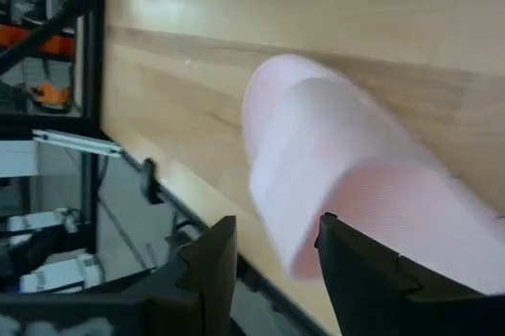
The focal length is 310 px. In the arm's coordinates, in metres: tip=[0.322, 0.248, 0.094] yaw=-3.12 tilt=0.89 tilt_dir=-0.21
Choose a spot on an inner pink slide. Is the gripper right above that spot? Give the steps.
Inner pink slide: at (339, 163)
Spot straight below the gripper: (405, 187)
Offset right in the picture ≈ -0.011 m
Offset up in the picture ≈ 0.017 m
Picture right, in the arm's axes = (cos(yaw), sin(yaw)) = (cos(-3.12), sin(-3.12)) = (-1.000, -0.022)
Picture up, in the arm's axes = (-sin(yaw), cos(yaw)) = (0.022, -1.000)
Move = offset right · picture right + offset up · picture up = -0.011 · (-1.000, -0.022) + 0.017 · (0.022, -1.000) = (0.011, -0.017) m
Target = tip + move = (0.322, 0.248) + (0.011, -0.017) = (0.333, 0.231) m
Length of the move = √(0.011² + (-0.017)²) = 0.02025 m
Lined up (within 0.02 m)? 0.02025 ≥ 0.02, so no
